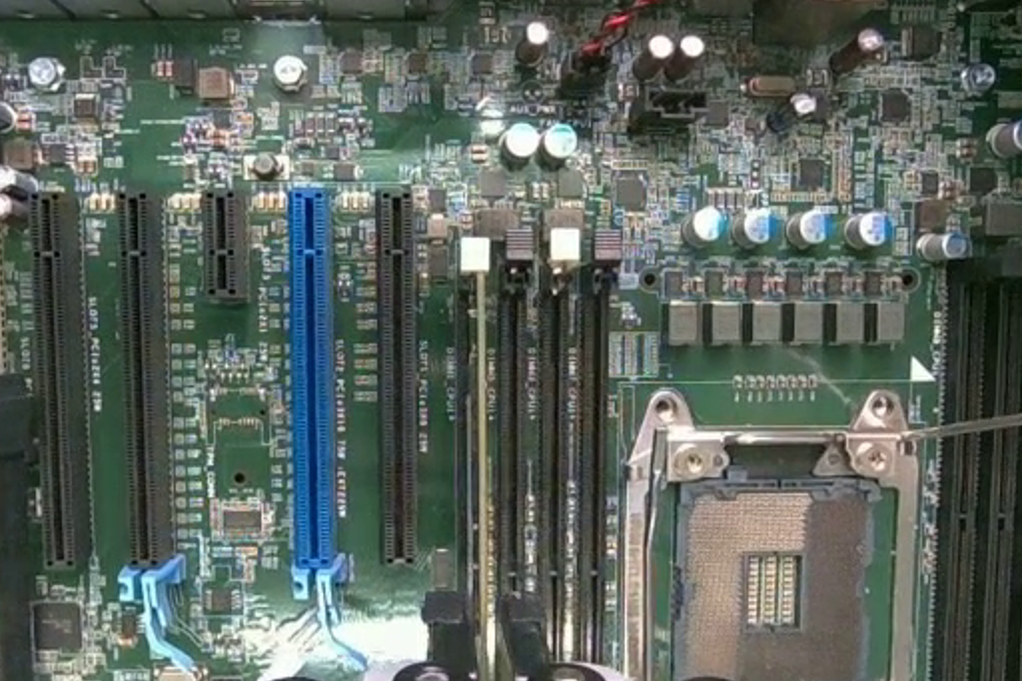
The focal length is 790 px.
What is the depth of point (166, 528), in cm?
19.4
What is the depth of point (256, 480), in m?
0.20
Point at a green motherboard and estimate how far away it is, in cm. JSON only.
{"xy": [250, 148], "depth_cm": 19.1}
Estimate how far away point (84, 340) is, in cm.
19.2
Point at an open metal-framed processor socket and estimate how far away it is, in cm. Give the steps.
Position in the image: (779, 578)
Endpoints: (621, 566), (919, 566)
Size in pixels = 919 - 621 = 298 px
Actual size: about 7.8 cm
Distance from the camera = focal length * actual size / size in pixels = 790 * 7.8 / 298 = 20.7 cm
